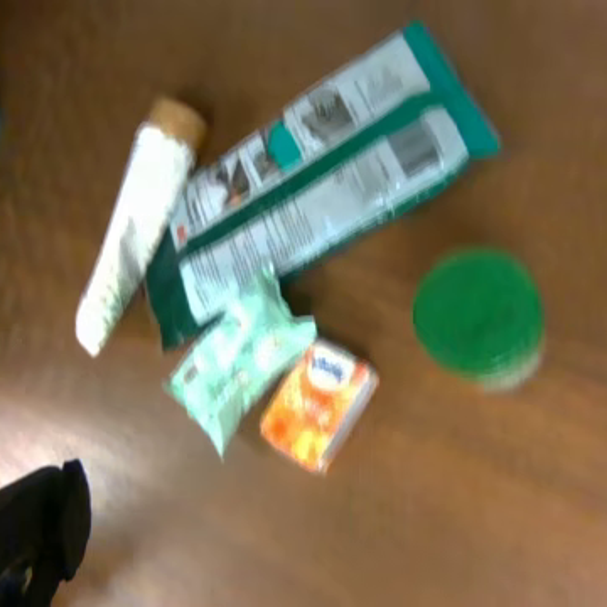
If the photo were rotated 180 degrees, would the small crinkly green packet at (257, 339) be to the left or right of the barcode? right
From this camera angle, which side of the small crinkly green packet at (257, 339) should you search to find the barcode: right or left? right
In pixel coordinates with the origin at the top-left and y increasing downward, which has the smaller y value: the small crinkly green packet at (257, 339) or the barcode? the barcode
